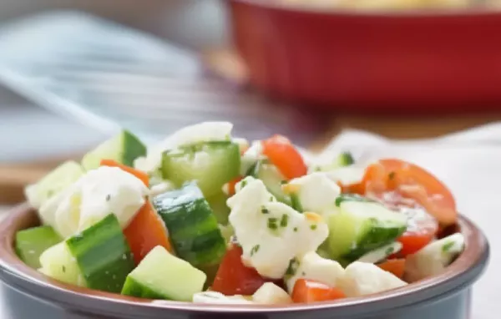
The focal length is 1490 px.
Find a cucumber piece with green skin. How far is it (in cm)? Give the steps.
Location: (191, 225)
Endpoints: (172, 191), (213, 265)
Size in the image = sqrt((213 - 172)^2 + (265 - 191)^2) = 85 px
True size ≈ 2.2 cm
Depth = focal length * true size / size in the image = 1490 * 2.2 / 85 = 38.6 cm
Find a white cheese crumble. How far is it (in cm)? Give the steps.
Location: (95, 200)
Endpoints: (43, 219), (144, 184)
Size in the image = sqrt((144 - 43)^2 + (219 - 184)^2) = 107 px
True size ≈ 2.8 cm
Depth = focal length * true size / size in the image = 1490 * 2.8 / 107 = 39.0 cm
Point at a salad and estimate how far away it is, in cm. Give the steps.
Location: (238, 222)
Endpoints: (17, 232), (455, 225)
Size in the image = sqrt((455 - 17)^2 + (232 - 225)^2) = 438 px
True size ≈ 11.5 cm
Depth = focal length * true size / size in the image = 1490 * 11.5 / 438 = 39.1 cm
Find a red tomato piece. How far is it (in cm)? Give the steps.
Location: (410, 187)
Endpoints: (366, 169), (455, 206)
Size in the image = sqrt((455 - 366)^2 + (206 - 169)^2) = 96 px
True size ≈ 2.8 cm
Depth = focal length * true size / size in the image = 1490 * 2.8 / 96 = 43.5 cm
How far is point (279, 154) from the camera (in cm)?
42.4
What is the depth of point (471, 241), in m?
0.408
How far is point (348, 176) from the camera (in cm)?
43.3
